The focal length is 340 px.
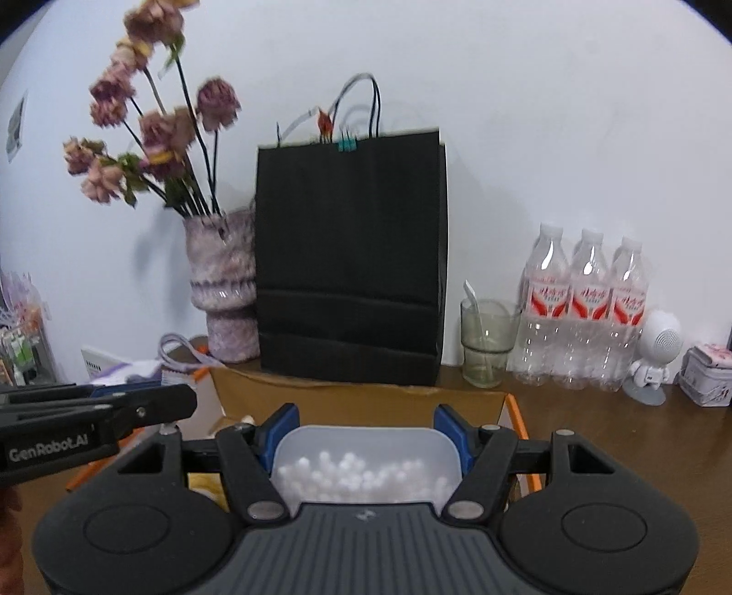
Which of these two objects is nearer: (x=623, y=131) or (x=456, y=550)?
(x=456, y=550)

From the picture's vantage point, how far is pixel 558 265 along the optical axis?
39.4cm

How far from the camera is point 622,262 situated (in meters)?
0.369

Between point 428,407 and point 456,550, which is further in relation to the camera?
point 428,407

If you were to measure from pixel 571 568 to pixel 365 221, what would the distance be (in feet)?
1.290

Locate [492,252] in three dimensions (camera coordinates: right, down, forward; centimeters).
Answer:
(18.0, -11.2, 45.9)

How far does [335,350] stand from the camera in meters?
0.455

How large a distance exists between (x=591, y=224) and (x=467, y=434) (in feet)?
1.474

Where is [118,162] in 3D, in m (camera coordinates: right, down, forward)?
(-0.380, -0.256, 0.368)

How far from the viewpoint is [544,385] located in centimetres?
45.0

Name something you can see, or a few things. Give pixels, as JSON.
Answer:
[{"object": "glass", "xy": [485, 343]}]

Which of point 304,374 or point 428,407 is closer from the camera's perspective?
point 428,407

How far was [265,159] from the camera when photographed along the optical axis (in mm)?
402

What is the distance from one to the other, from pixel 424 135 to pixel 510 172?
16.2 cm

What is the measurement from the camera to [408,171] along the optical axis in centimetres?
35.0

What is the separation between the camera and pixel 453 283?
49.3 cm

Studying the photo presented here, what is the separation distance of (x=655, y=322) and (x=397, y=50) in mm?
548

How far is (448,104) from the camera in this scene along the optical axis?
397 millimetres
